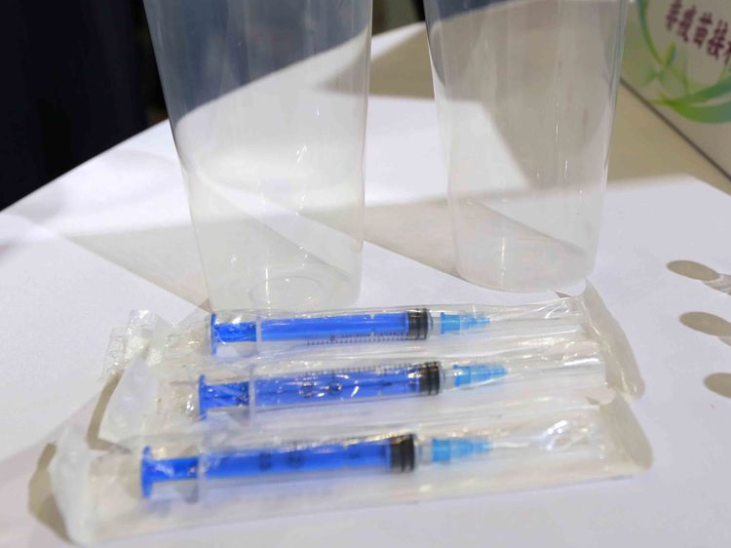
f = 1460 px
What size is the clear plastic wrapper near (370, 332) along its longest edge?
about 16.4 cm

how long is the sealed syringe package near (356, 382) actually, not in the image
about 16.2 cm

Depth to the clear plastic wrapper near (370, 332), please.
about 47.2 cm

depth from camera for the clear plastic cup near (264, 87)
about 49.6 cm

